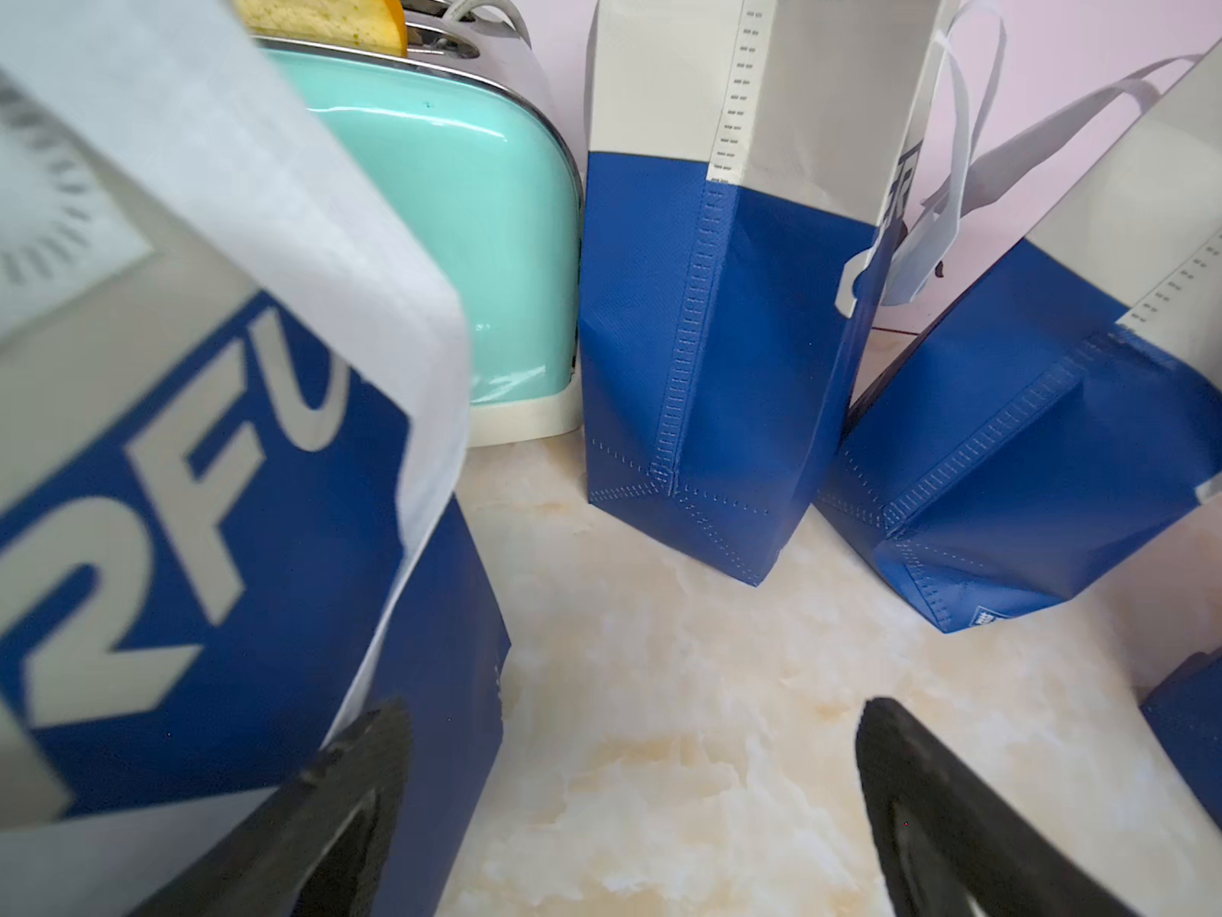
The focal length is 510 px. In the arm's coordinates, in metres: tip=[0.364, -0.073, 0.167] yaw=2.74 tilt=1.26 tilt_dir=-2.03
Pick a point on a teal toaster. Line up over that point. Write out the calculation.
Teal toaster: pixel (457, 144)
Where the gripper would land: (565, 869)
Error right in the picture ≈ -0.073 m
Error up in the picture ≈ 0.195 m
Picture right, in the arm's axes = (cos(yaw), sin(yaw)) = (cos(2.74), sin(2.74)) = (-0.920, 0.391)
Picture up, in the arm's axes = (-sin(yaw), cos(yaw)) = (-0.391, -0.920)
Move = error right · picture right + error up · picture up = -0.073 · (-0.920, 0.391) + 0.195 · (-0.391, -0.920) = (-0.009, -0.208) m
New position = tip + move = (0.364, -0.073) + (-0.009, -0.208) = (0.355, -0.281) m
Distance to move = √((-0.009)² + (-0.208)²) = 0.208 m
Lined up before moving (within 0.02 m)? 0.208 ≥ 0.02, so no
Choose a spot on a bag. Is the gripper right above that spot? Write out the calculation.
Bag: pixel (1139, 354)
Where the gripper would land: (565, 869)
Error right in the picture ≈ 0.191 m
Error up in the picture ≈ 0.125 m
Picture right, in the arm's axes = (cos(yaw), sin(yaw)) = (cos(2.74), sin(2.74)) = (-0.920, 0.391)
Picture up, in the arm's axes = (-sin(yaw), cos(yaw)) = (-0.391, -0.920)
Move = error right · picture right + error up · picture up = 0.191 · (-0.920, 0.391) + 0.125 · (-0.391, -0.920) = (-0.225, -0.040) m
New position = tip + move = (0.364, -0.073) + (-0.225, -0.040) = (0.139, -0.113) m
Distance to move = √((-0.225)² + (-0.040)²) = 0.229 m
Lined up (within 0.02 m)? 0.229 ≥ 0.02, so no
